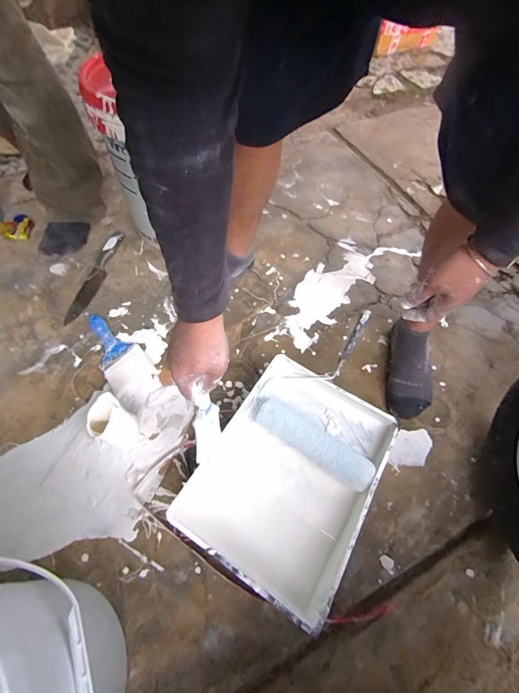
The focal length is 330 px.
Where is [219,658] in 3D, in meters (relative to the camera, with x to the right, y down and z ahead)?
(-0.062, 0.479, 0.512)

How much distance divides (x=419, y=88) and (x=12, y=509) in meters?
2.121

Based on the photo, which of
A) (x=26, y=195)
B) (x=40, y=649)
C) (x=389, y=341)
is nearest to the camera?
(x=40, y=649)

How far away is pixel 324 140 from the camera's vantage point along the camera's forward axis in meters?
1.233

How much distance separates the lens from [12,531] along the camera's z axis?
579 millimetres

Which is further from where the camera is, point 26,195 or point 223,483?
point 26,195

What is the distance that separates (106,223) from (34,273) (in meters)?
0.252

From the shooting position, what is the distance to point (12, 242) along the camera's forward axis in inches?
36.92

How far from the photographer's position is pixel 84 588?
54.1 centimetres

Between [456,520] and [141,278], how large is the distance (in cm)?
89.9

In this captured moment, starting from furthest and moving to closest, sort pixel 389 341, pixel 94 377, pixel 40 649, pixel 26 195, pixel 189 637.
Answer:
pixel 26 195, pixel 389 341, pixel 94 377, pixel 189 637, pixel 40 649

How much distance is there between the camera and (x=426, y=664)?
1.679ft

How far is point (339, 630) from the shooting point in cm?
54.1

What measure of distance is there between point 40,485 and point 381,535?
0.637 m

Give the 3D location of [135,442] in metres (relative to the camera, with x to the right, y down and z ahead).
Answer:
(-0.250, 0.192, 0.670)

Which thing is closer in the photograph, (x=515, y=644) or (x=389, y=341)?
(x=515, y=644)

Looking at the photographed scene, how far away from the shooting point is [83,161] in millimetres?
843

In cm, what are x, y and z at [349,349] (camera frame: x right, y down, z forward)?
(19.2, 0.5, 71.1)

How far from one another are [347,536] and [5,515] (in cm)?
59.7

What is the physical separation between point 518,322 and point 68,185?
1.272 metres

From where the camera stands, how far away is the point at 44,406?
2.310 feet

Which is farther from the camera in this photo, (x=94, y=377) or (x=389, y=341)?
(x=389, y=341)

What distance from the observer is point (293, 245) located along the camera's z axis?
0.992 m
